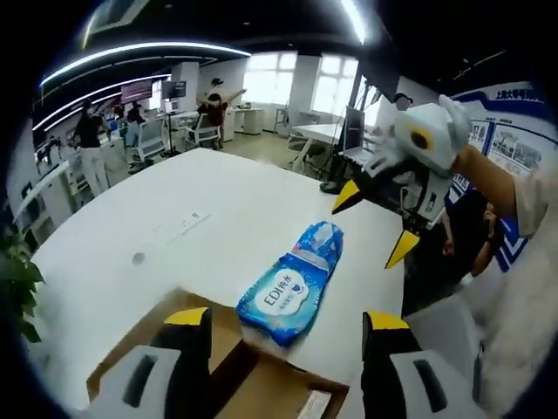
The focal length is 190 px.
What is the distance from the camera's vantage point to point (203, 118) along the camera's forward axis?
210.0cm

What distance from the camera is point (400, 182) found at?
1422 mm

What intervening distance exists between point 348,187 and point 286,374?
0.966ft

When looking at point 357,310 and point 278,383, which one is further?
point 357,310

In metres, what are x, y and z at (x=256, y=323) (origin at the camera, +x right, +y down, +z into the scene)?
(-0.048, 0.148, 0.254)

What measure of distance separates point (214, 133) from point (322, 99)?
2.570m

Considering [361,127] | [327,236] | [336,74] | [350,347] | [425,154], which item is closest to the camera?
[425,154]

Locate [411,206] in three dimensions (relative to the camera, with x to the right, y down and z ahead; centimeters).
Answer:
(115.4, -19.6, 143.3)

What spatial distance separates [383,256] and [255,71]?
521.1 cm

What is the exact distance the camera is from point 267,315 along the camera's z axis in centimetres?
26.9

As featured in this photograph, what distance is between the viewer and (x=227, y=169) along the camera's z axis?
0.756 meters

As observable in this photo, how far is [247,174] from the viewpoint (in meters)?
0.741

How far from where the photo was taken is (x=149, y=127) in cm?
162.0

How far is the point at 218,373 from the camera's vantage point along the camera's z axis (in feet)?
0.528

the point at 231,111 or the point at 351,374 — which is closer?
the point at 351,374

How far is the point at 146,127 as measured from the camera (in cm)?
158.3

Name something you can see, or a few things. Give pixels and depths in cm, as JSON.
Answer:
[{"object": "pack", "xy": [292, 284], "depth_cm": 32.8}]

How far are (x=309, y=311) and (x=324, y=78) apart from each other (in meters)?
4.586
